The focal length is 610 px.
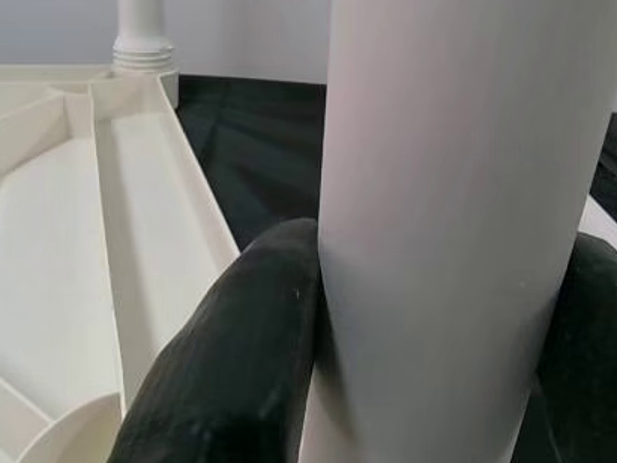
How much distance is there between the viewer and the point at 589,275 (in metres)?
0.072

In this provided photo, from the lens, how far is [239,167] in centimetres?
42.3

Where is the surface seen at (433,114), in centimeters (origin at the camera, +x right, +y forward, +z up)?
(1.3, 6.2, 1.2)

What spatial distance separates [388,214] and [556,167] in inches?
0.78

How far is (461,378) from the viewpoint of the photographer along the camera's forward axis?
0.247 ft

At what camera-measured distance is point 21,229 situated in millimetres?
314

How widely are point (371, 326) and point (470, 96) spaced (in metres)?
0.031

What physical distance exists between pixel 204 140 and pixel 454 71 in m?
0.417

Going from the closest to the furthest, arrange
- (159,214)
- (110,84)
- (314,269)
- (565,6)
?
(565,6) → (314,269) → (159,214) → (110,84)

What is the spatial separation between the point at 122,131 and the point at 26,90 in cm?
7.1

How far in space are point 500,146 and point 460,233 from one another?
11 mm

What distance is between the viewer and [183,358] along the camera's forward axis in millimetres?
64

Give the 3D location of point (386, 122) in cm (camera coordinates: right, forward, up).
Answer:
(0.9, 6.5, 1.2)

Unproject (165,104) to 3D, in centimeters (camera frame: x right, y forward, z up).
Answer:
(-10.4, 44.5, 9.4)

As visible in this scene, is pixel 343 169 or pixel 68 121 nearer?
pixel 343 169

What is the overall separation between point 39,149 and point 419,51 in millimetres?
395

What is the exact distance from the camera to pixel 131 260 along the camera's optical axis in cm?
29.0

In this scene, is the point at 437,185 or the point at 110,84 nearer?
the point at 437,185

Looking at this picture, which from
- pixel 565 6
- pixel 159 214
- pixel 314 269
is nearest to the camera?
pixel 565 6

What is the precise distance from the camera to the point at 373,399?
0.261 feet

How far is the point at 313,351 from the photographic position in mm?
83

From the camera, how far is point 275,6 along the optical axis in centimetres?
57.9

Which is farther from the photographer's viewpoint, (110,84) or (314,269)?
(110,84)
